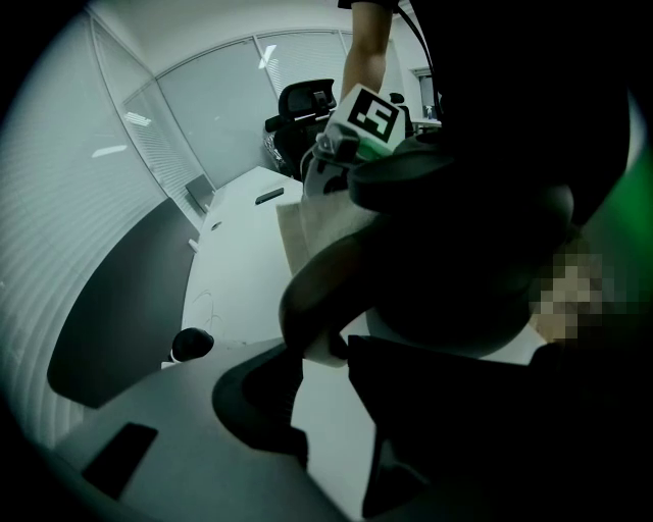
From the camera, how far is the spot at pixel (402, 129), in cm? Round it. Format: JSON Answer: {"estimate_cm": 14}
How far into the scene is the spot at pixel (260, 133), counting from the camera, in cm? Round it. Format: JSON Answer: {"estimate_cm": 132}
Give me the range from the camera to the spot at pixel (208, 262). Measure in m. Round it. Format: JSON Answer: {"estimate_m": 0.46}
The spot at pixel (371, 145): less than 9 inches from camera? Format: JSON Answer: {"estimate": true}
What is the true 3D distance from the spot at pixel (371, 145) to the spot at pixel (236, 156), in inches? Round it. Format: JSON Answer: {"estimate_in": 73}
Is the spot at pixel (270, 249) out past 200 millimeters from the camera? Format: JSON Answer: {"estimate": true}
